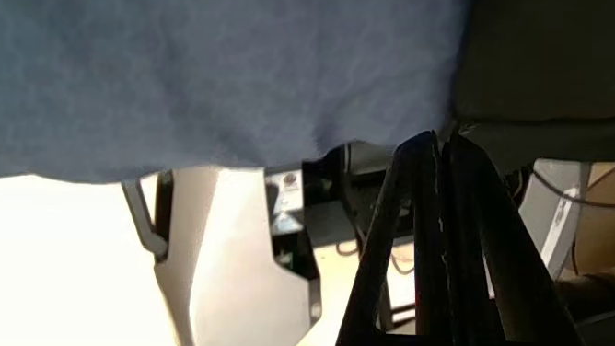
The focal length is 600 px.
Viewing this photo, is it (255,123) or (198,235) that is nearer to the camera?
(255,123)

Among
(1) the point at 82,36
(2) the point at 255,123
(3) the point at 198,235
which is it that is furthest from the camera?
(3) the point at 198,235

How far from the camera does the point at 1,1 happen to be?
104 mm

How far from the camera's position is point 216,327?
77.4cm

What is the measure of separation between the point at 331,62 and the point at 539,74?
2.02 inches

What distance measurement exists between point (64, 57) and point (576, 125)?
0.126m

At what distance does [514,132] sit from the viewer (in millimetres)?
159

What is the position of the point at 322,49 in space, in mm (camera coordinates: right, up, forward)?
(4, 28, 137)

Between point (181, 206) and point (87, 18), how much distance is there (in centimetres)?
56.5

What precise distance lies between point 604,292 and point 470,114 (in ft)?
1.105

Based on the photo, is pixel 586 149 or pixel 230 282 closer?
pixel 586 149

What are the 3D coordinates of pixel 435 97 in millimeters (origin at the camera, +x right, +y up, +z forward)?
(36, 21, 163)

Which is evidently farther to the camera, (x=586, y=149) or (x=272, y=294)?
(x=272, y=294)

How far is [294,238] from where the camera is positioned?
74.0 cm

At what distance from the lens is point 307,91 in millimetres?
149

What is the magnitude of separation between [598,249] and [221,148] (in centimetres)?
121.6

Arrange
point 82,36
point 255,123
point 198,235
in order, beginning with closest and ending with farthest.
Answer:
1. point 82,36
2. point 255,123
3. point 198,235

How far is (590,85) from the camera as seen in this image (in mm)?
144

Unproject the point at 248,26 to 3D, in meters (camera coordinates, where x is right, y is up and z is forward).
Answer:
(-0.012, 0.030, 0.125)

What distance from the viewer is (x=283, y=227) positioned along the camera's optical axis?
0.712m

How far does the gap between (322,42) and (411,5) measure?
0.022 m

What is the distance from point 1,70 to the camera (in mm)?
115

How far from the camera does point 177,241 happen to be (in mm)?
696
